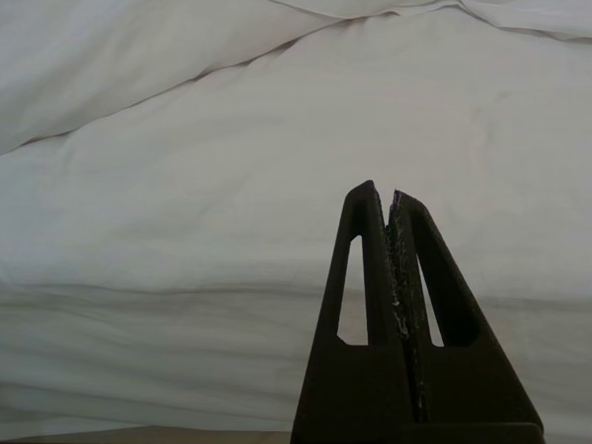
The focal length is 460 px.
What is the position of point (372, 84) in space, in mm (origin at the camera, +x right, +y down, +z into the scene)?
(55, -97, 324)

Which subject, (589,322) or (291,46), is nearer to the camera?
(589,322)

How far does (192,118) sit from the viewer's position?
312mm

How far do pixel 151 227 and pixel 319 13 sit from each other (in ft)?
0.687

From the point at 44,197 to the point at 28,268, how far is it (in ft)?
0.141

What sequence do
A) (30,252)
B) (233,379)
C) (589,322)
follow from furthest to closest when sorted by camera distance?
(233,379) → (30,252) → (589,322)

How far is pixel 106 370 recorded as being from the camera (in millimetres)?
352

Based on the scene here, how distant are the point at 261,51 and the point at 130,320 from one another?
0.214 m

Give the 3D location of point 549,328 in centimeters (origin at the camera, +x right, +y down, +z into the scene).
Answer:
(15.5, 6.5, 26.4)

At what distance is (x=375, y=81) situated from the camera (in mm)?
327

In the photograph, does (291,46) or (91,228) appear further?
(291,46)

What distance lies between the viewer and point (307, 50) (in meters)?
0.360

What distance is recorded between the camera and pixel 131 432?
1.467 feet

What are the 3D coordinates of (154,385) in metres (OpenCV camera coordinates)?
(-0.103, 0.122, 0.358)

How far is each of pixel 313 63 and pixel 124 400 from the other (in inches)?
11.84

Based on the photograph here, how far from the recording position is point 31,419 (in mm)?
444

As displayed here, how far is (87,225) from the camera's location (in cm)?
29.1

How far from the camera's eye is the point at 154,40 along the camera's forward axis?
0.327 m

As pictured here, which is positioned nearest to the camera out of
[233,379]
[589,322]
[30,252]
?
[589,322]

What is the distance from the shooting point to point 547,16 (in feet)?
1.137

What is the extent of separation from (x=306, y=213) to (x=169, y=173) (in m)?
0.089

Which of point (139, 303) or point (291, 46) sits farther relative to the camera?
point (291, 46)

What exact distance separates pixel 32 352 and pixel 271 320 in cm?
17.9
